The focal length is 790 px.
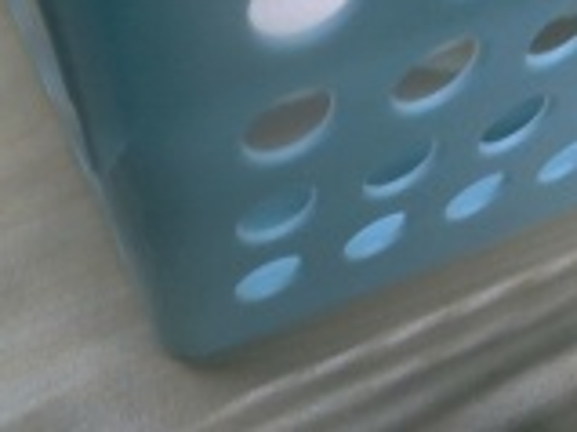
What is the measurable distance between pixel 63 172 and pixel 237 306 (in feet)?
0.159

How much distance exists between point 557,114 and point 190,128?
0.168ft

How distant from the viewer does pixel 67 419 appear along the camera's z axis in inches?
4.31

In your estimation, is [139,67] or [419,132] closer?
[139,67]

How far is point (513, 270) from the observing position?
5.01 inches

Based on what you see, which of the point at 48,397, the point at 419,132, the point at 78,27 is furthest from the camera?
the point at 48,397

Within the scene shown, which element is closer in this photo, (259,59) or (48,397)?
(259,59)

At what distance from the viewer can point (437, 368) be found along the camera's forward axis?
11.7 centimetres

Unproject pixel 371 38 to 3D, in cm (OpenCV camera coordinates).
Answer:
(0.7, -1.4, 6.4)

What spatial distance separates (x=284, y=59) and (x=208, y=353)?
0.198 feet

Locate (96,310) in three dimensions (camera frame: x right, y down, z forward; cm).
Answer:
(-3.0, 1.5, 11.9)

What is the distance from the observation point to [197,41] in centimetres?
5.4

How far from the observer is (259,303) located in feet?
0.338

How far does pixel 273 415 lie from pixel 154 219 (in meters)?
0.047

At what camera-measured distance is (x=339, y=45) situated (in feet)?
0.205

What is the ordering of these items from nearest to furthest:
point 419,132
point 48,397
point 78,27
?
point 78,27 < point 419,132 < point 48,397

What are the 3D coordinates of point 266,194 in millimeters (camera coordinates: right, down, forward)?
(-2, -2, 78)

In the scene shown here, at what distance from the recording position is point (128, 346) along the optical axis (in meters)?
0.116

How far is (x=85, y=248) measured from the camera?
12.5 cm

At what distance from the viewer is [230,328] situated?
0.349 ft

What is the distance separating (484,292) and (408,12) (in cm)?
7.1

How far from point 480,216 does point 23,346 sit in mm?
70
